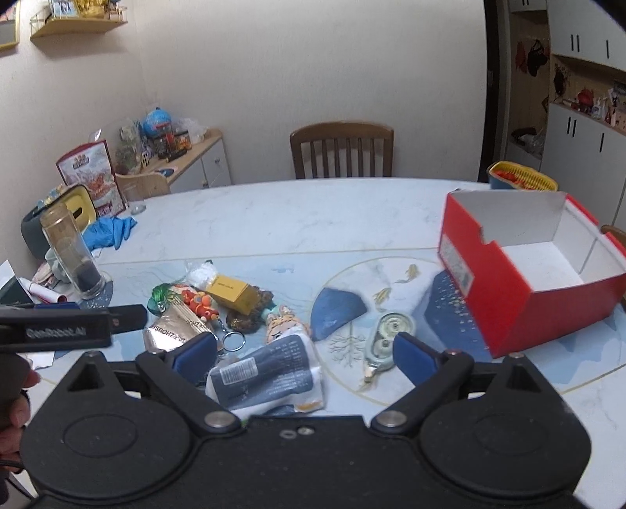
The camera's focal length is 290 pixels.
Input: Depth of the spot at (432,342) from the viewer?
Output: 31.5 cm
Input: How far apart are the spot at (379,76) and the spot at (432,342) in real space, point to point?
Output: 120.8 cm
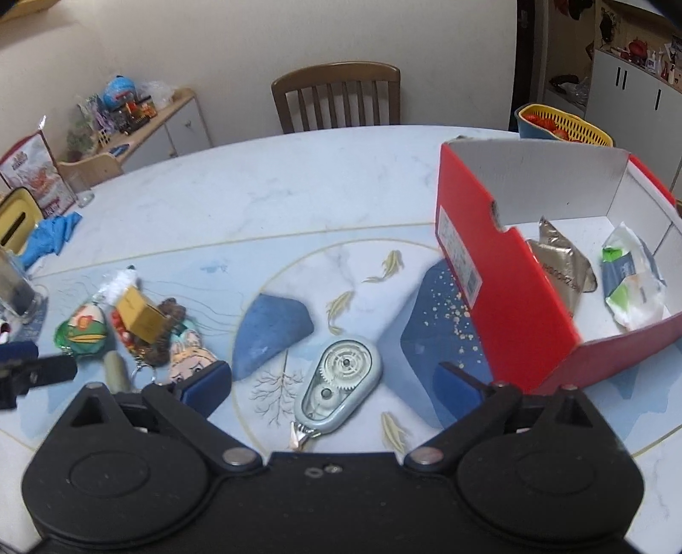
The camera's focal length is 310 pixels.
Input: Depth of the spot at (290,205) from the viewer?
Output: 40.0 cm
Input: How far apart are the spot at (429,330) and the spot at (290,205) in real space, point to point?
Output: 24.5 cm
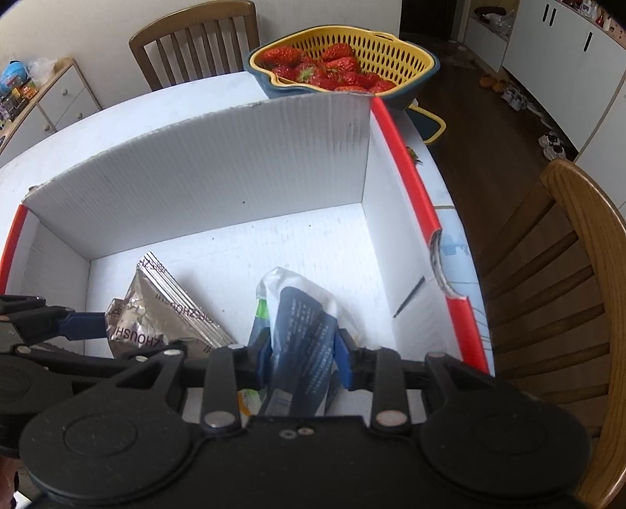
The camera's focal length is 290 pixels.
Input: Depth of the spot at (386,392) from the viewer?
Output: 6.8 cm
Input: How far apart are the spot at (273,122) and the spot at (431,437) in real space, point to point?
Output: 16.8 cm
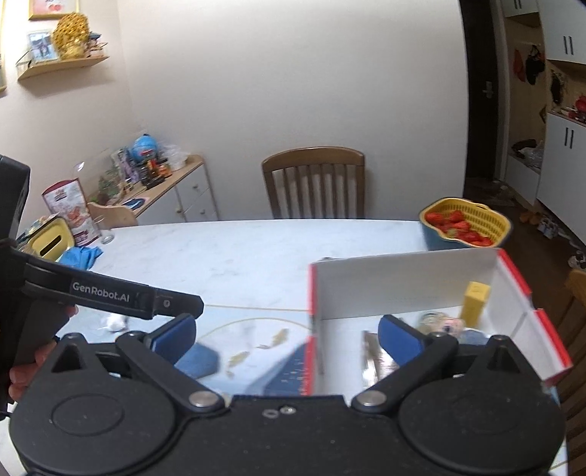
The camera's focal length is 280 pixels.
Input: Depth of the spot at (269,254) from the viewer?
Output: 60.0 cm
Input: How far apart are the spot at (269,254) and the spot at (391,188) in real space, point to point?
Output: 92.7 cm
